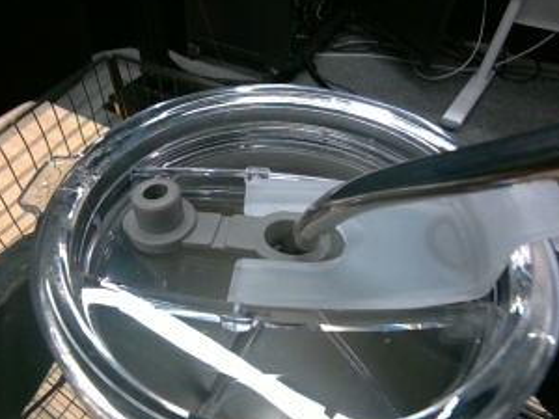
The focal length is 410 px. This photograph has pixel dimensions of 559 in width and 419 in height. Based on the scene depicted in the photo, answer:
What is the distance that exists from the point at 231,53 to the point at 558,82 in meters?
1.285

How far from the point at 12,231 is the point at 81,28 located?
1.265m

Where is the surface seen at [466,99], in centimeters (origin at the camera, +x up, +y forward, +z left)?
(40.1, 155.6, -67.6)

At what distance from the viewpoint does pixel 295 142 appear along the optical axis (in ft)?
0.398

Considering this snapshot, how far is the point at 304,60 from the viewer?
1.652 metres

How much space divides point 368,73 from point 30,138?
148.8cm

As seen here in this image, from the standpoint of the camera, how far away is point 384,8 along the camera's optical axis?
1.646 meters

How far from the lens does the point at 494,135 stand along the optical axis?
1.467 meters

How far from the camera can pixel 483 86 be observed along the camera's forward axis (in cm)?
161.7

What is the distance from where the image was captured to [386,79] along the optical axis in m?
1.670

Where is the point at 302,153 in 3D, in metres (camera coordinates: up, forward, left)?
(0.017, 0.122, -0.007)

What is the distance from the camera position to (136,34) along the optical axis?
1485mm

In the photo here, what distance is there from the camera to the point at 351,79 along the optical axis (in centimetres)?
165.9

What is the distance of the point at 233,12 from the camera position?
1477mm

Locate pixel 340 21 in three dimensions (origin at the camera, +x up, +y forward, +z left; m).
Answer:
(0.820, 1.804, -0.258)
